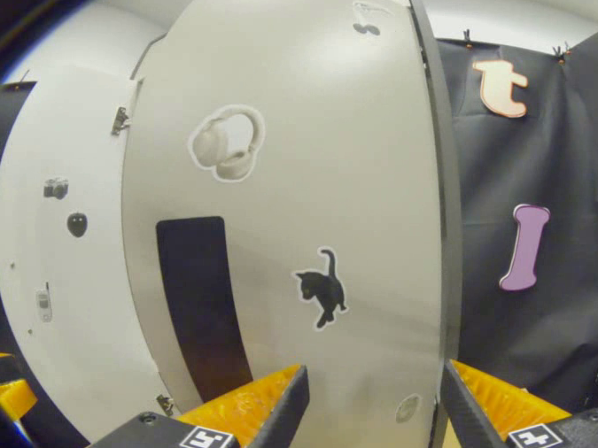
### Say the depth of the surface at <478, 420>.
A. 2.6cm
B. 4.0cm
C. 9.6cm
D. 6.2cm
D. 6.2cm

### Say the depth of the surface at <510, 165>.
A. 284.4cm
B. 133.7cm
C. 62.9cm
C. 62.9cm

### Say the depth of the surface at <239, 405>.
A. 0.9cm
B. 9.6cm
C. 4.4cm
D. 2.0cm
B. 9.6cm

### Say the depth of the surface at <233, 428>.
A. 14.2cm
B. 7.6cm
B. 7.6cm

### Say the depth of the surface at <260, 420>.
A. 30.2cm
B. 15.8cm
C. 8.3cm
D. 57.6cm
C. 8.3cm

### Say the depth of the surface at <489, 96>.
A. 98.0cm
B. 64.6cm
B. 64.6cm

